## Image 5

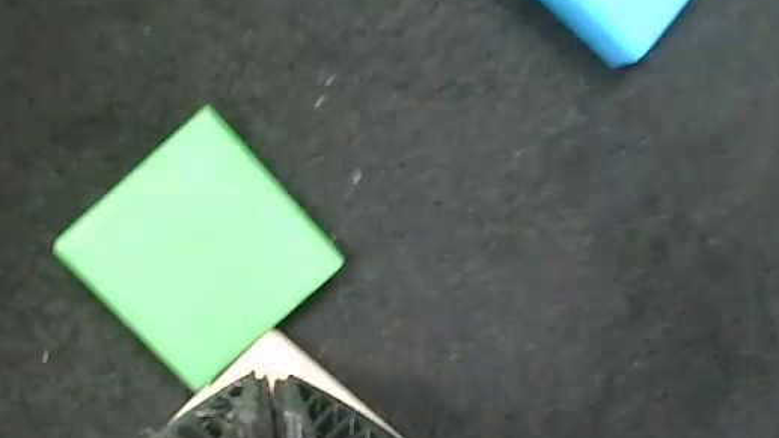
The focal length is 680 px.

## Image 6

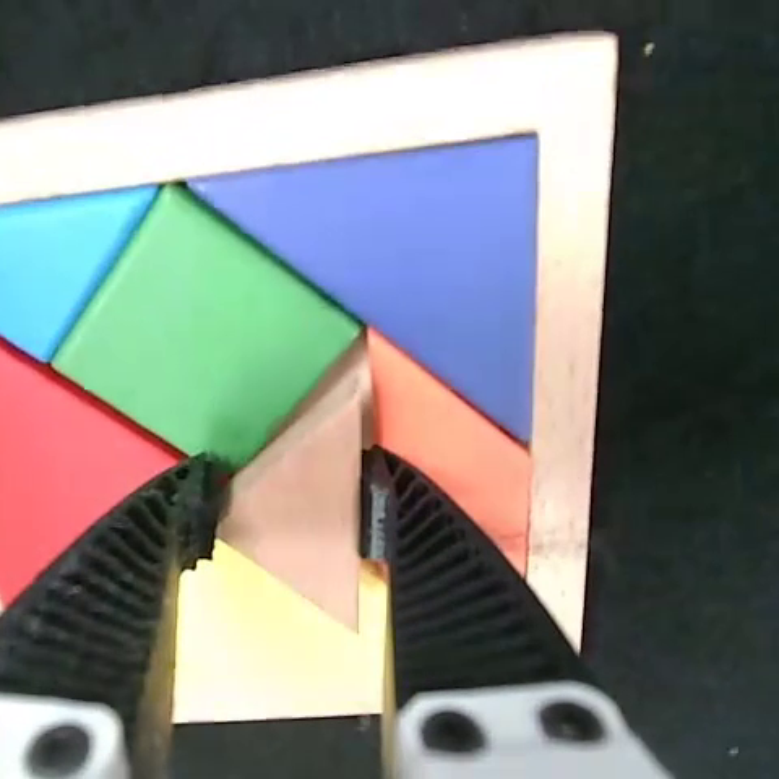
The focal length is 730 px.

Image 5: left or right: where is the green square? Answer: left
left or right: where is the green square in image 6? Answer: left
